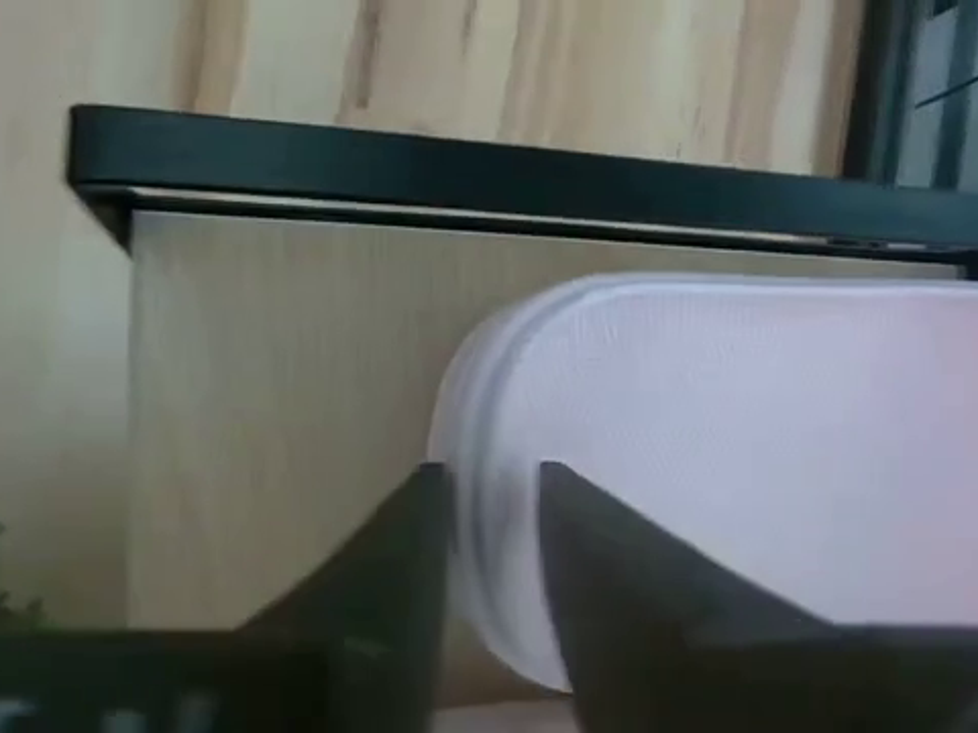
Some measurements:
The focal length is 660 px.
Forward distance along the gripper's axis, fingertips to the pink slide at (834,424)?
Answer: 1.0 cm
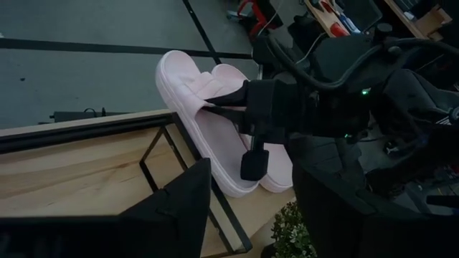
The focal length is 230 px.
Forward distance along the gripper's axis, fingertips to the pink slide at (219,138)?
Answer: 22.2 cm
